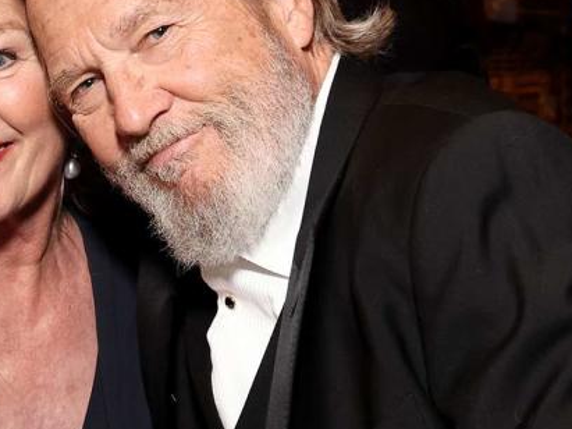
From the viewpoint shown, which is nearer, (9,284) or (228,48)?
(228,48)

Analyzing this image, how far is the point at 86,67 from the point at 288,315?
18.5 inches

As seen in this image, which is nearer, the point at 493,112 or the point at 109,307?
the point at 493,112

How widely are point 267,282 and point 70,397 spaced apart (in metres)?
0.50

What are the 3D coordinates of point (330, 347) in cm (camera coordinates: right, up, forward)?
(5, -15, 140)

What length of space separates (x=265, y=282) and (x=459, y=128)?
0.50 m

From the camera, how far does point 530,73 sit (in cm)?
955

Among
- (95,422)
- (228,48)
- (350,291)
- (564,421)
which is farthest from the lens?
(95,422)

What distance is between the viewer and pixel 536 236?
1.22 m

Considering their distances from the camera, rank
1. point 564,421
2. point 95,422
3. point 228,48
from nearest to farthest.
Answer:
point 564,421
point 228,48
point 95,422

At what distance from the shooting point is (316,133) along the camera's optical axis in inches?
64.9

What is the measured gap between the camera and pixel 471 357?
4.06 feet

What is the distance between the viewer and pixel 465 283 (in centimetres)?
123

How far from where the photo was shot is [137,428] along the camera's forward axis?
6.48ft

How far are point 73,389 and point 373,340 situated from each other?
85cm

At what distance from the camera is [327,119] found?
1.50 meters

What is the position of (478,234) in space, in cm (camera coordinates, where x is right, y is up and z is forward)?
(18, -2, 123)

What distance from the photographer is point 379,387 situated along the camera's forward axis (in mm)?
1327

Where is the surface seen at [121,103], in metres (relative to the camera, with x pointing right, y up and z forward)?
(-0.21, 0.14, 1.61)

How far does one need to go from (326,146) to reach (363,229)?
150 mm

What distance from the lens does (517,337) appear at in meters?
1.19

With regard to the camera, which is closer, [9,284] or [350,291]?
[350,291]

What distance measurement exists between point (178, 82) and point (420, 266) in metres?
0.50
